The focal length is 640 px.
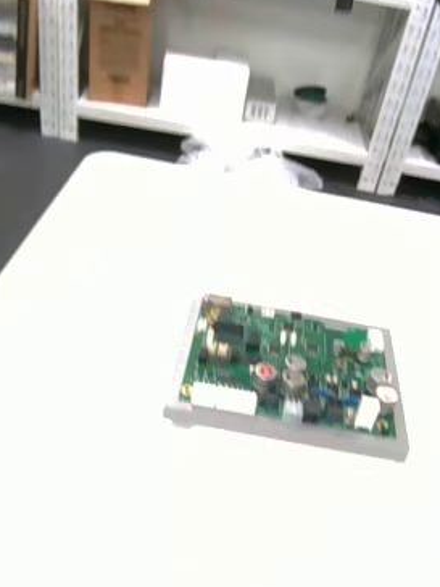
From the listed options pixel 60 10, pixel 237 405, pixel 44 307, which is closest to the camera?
pixel 237 405

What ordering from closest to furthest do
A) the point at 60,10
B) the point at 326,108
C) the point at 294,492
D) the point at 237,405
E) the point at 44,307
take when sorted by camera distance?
1. the point at 237,405
2. the point at 294,492
3. the point at 44,307
4. the point at 60,10
5. the point at 326,108

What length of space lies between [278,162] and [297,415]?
2.268 m

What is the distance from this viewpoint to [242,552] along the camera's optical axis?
0.563 m

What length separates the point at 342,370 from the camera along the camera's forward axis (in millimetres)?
555

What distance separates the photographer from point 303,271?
3.263ft

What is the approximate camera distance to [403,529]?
609 millimetres

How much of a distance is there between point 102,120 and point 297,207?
1.899m

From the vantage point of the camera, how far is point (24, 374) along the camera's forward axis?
0.716 metres

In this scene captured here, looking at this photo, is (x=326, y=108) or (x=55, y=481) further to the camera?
(x=326, y=108)

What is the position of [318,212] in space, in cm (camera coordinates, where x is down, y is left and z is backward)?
(-14.9, -18.3, -118.5)

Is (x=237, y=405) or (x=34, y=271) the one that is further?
(x=34, y=271)

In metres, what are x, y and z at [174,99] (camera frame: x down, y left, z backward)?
(-0.827, 0.190, -2.799)

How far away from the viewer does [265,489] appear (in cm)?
62.8

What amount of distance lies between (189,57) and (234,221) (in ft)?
6.024

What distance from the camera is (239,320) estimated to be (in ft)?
1.961

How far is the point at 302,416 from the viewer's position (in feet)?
1.645

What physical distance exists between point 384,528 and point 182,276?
0.466 m

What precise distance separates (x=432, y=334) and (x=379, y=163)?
2122mm

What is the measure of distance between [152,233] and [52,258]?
0.175m

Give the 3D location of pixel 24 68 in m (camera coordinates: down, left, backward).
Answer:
(-0.928, 0.806, -2.739)

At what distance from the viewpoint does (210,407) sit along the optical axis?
1.642 ft
